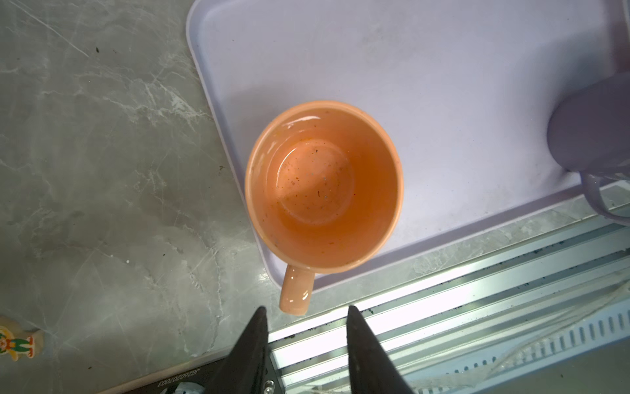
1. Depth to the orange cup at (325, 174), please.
8.0 in
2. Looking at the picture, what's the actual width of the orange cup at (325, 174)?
3.4 in
